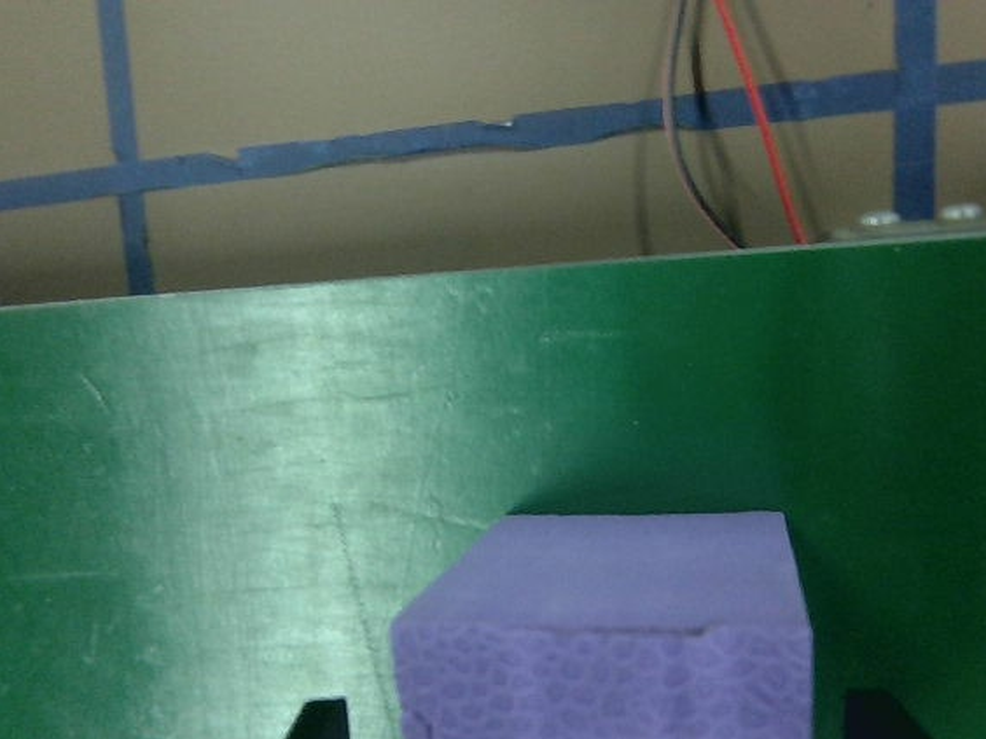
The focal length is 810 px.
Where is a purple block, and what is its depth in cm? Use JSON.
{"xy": [605, 680], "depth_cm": 12.1}
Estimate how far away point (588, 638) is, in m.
0.121
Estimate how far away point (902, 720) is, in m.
0.131
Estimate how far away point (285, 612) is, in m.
0.197
